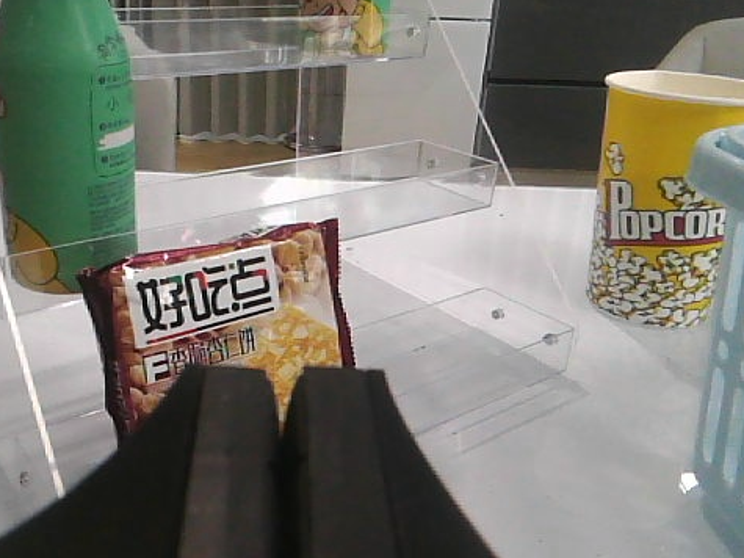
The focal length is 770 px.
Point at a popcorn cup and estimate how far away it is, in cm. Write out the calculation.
Position in the image: (657, 231)
Endpoints: (672, 326), (696, 75)
Apparent span = sqrt((696 - 672)^2 + (326 - 75)^2) = 252 px
Real span: about 19.4 cm
Depth = focal length * real span / apparent span = 770 * 19.4 / 252 = 59.3 cm
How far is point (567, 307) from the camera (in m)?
0.62
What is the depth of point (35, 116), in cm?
34.8
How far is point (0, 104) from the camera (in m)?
0.35
